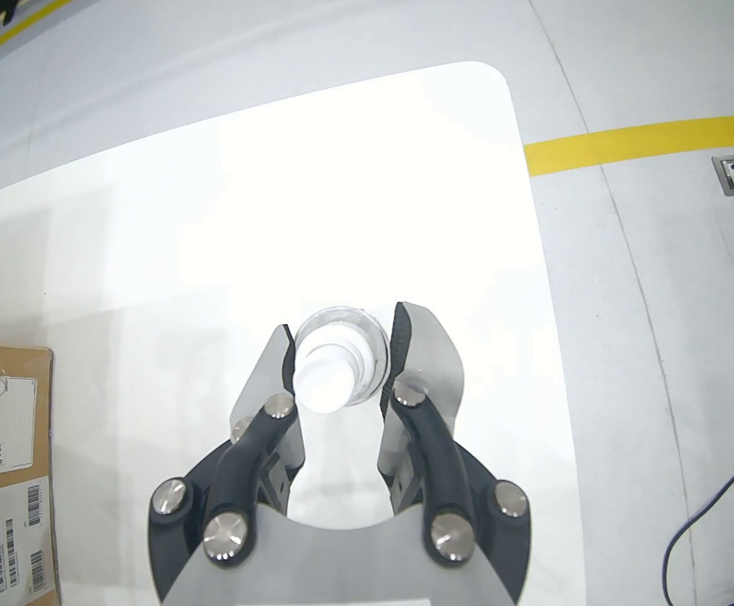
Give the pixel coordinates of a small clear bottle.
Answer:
(337, 369)

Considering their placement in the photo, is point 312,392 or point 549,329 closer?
point 312,392

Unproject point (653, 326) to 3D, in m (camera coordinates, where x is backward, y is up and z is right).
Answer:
(-0.755, -0.060, 0.718)

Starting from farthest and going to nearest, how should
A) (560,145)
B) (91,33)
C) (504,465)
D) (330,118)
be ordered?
1. (91,33)
2. (560,145)
3. (330,118)
4. (504,465)

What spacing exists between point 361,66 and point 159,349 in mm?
1140

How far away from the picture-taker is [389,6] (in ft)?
3.427

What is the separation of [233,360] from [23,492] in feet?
0.695

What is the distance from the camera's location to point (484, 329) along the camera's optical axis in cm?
20.6

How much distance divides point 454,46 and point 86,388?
128.0 cm

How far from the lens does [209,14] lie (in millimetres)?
1154

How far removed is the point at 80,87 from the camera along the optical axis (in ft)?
3.897

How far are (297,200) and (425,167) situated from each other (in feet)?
0.329

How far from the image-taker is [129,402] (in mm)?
230

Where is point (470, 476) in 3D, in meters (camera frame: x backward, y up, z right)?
(-0.076, -0.044, 0.026)

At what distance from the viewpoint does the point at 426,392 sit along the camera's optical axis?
0.091m

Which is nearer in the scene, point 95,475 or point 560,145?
point 95,475

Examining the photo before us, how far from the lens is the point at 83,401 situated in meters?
0.236

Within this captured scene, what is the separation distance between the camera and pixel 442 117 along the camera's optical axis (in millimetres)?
235
